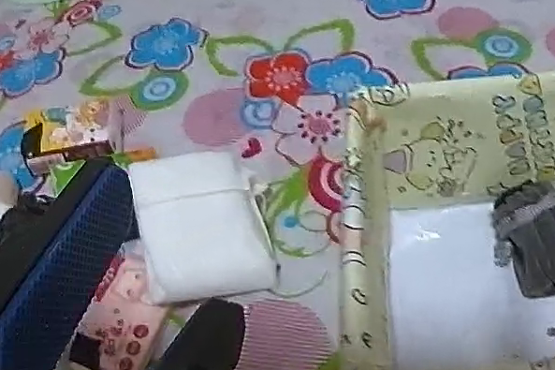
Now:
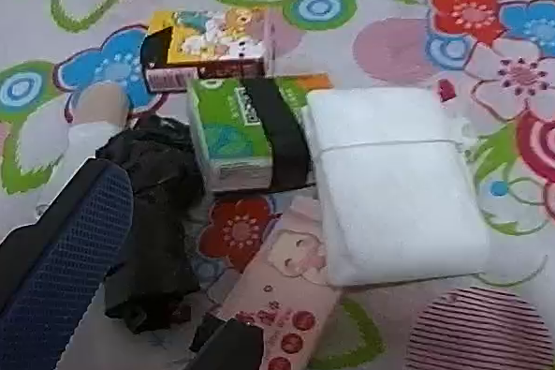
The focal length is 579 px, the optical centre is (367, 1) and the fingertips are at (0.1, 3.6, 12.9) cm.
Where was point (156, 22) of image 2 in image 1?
[31, 120]
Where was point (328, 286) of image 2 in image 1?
[155, 305]
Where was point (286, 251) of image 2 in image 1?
[128, 283]
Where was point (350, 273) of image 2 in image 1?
[162, 295]
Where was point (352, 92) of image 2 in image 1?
[164, 160]
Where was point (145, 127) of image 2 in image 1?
[26, 204]
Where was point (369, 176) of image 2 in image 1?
[172, 224]
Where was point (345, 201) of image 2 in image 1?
[154, 244]
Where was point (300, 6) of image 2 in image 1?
[144, 89]
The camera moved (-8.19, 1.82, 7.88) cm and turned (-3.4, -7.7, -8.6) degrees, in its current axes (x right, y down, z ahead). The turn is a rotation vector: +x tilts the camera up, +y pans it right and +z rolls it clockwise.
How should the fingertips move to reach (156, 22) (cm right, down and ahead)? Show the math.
Match in image 1: (31, 120)
Lens distortion: too large to triangulate
Depth ~ 32.8 cm
Right of the camera ~ -12.6 cm
Down from the camera ~ 1.3 cm
Offset = (right, down, depth) - fingertips = (-12.6, 1.3, 32.8) - (0.1, 3.6, 12.9) = (-12.7, -2.3, 19.9) cm
Would closing now pinch that exact spot? no
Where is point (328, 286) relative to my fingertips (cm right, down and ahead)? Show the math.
Match in image 1: (155, 305)
Lens distortion: too large to triangulate
Depth ~ 20.8 cm
Right of the camera ~ -1.6 cm
Down from the camera ~ 11.2 cm
Offset = (right, down, depth) - fingertips = (-1.6, 11.2, 20.8) - (0.1, 3.6, 12.9) = (-1.7, 7.6, 7.9) cm
Would closing now pinch that exact spot? no
